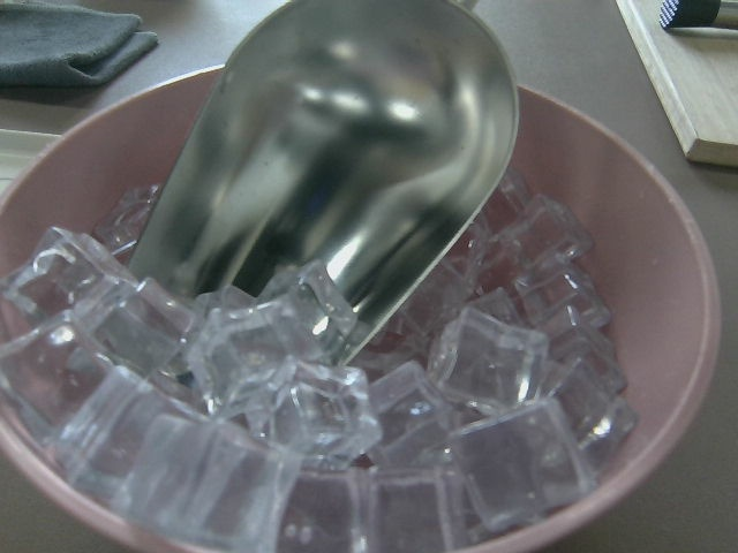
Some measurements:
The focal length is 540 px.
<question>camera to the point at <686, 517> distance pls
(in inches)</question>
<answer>The point at <686, 517> sits about 7.7 in away.</answer>
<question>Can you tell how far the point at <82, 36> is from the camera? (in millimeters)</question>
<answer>It's 431 mm away.</answer>
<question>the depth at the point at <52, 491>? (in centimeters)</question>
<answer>Somewhere near 9.6 cm.</answer>
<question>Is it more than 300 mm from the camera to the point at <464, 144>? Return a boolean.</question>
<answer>false</answer>
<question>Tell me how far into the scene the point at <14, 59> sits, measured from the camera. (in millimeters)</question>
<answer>I'd say 383 mm.</answer>
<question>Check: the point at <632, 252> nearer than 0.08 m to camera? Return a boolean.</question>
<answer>false</answer>
